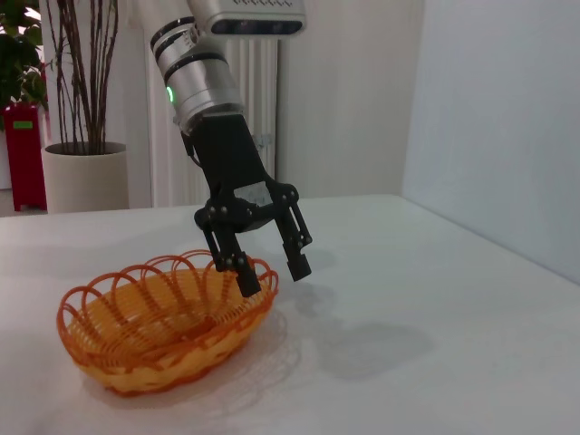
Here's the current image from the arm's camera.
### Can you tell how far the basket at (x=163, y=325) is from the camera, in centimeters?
Around 43.4 cm.

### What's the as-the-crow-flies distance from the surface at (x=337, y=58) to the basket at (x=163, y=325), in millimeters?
Around 934 mm.

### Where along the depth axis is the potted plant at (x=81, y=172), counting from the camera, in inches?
Around 78.0 in.

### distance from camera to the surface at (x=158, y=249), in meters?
Around 0.608 m.

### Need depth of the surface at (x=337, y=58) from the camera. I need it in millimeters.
Around 1231 mm.

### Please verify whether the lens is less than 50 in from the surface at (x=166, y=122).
No.

